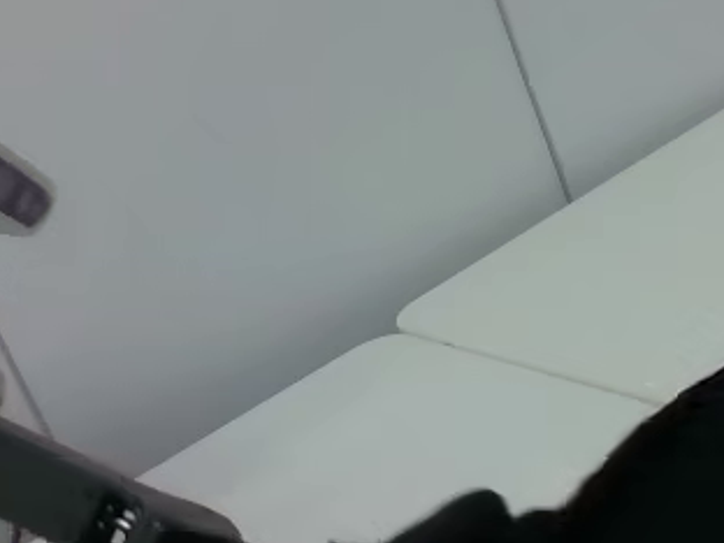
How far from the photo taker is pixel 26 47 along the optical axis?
0.83 m

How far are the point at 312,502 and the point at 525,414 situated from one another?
11.7 centimetres

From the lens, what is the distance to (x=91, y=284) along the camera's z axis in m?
0.87

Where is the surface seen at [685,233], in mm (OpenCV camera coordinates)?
(197, -23, 851)

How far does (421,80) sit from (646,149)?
7.62 inches

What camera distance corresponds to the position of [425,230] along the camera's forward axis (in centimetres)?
95.8

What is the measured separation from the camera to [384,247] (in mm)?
947

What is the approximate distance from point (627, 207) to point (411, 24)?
0.617 feet

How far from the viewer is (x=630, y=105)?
1.01 metres

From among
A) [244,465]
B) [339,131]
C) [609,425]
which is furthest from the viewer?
[339,131]

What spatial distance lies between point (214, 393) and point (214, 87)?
0.650ft

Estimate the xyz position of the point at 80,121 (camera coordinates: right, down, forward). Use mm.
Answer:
(-170, -90, 849)

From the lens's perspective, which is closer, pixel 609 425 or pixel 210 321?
pixel 609 425

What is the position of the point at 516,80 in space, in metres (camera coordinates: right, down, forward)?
(0.107, -0.133, 0.967)

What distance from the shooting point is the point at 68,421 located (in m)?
0.88

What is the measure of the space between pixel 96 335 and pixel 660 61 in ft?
1.48

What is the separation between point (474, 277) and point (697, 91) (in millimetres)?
250

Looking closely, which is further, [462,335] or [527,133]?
[527,133]

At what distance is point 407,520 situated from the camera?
66.1 cm

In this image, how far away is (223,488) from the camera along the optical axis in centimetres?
77.7

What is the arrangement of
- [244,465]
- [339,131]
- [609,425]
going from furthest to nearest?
[339,131]
[244,465]
[609,425]

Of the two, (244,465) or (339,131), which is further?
(339,131)

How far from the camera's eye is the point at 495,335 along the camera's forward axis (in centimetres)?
82.3
